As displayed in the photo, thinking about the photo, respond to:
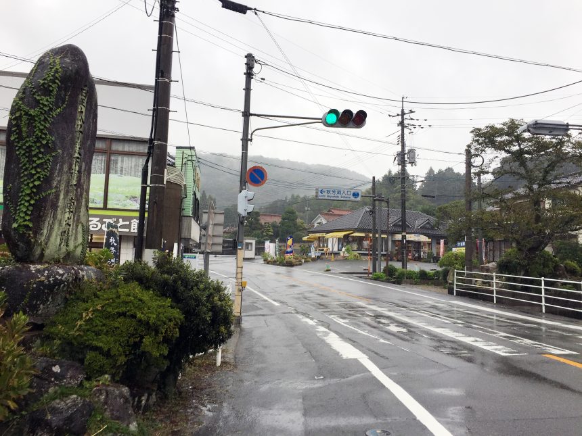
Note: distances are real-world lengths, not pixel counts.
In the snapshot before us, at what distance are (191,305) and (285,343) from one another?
16.1 ft

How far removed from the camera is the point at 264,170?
1272 centimetres

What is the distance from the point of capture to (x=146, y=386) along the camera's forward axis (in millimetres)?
5031

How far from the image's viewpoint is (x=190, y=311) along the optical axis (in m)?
5.38

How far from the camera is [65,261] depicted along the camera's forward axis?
5.56 metres

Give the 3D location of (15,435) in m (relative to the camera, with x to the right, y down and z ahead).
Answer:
(-2.13, 1.69, 3.34)

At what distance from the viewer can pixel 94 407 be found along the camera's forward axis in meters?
3.81

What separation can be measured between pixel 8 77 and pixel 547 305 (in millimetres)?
25182

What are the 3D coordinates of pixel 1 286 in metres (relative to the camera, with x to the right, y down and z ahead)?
(-2.93, 0.69, 4.36)

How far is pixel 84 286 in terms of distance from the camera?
5031mm

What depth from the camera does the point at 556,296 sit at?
54.9 ft

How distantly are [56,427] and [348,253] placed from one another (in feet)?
161

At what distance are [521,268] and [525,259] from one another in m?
0.57

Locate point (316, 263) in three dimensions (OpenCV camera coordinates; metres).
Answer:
(2.90, 5.25, 49.16)

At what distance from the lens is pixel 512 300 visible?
1777 cm

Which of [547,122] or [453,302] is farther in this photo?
[453,302]

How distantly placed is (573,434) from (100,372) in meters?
4.78

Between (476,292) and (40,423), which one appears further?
(476,292)

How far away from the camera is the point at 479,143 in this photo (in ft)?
67.5

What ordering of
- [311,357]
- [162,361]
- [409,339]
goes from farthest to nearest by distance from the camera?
[409,339], [311,357], [162,361]

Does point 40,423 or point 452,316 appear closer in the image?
point 40,423

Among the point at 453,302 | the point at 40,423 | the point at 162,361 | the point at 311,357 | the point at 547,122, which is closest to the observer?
the point at 40,423

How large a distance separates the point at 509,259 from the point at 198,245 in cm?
2352
